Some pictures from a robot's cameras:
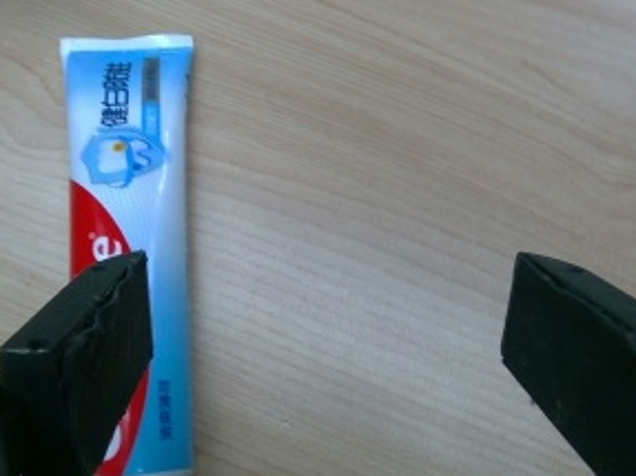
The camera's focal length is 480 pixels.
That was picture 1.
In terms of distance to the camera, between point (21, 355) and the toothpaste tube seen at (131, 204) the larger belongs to the toothpaste tube seen at (131, 204).
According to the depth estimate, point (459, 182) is 21.4 centimeters from the camera.
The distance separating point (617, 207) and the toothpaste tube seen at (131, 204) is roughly 20.1 centimeters.
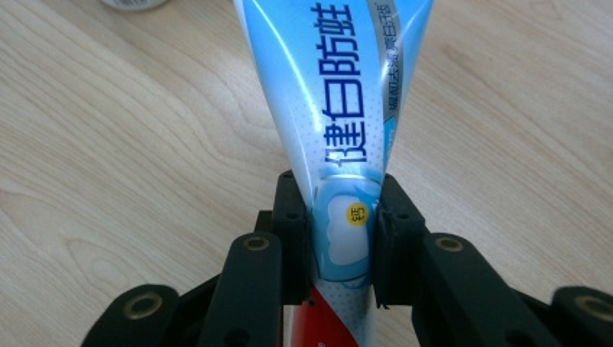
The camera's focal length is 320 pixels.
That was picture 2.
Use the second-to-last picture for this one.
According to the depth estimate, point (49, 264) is 18.7 centimeters from the camera.
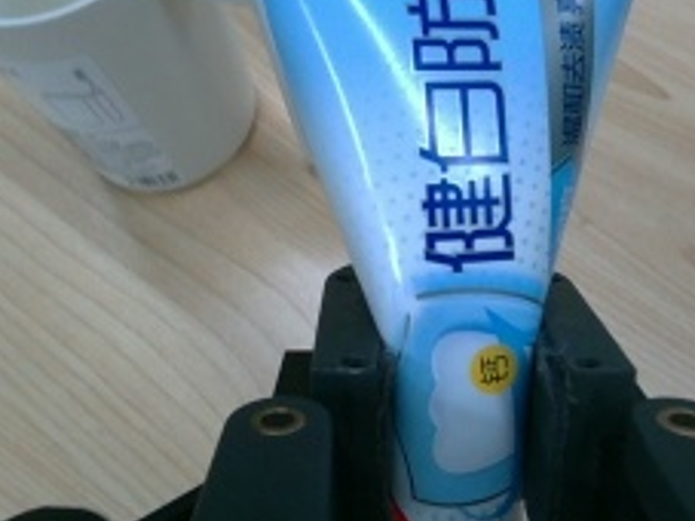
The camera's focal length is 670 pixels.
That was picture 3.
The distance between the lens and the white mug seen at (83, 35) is 16.7 centimeters.
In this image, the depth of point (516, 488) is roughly 8.7 centimeters.
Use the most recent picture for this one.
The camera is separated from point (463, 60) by 7.8 centimeters.
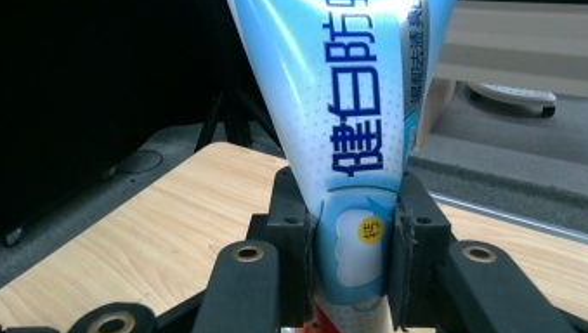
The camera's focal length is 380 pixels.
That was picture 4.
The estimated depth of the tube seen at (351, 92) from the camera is 7.7 centimeters.
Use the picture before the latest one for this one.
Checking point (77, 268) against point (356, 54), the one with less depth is point (356, 54).
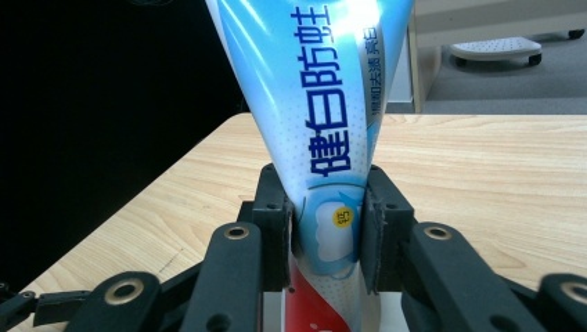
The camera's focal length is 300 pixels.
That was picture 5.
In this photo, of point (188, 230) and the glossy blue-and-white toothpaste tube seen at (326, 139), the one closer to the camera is the glossy blue-and-white toothpaste tube seen at (326, 139).
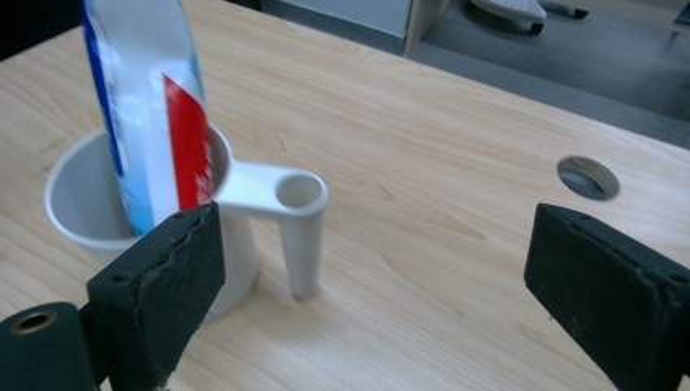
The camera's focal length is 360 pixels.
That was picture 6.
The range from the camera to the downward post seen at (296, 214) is 14.7 centimeters.
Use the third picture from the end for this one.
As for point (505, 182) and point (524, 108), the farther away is point (524, 108).
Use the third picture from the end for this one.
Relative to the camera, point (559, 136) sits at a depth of 158.9 centimeters.
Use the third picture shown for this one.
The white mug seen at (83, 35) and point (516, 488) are 14.5 centimeters apart.
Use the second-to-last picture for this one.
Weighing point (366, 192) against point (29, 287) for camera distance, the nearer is point (366, 192).
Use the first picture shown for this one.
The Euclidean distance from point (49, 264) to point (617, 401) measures 19.1 centimeters.
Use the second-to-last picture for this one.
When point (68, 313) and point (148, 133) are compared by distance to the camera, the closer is point (68, 313).
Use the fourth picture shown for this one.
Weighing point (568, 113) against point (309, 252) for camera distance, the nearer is point (309, 252).
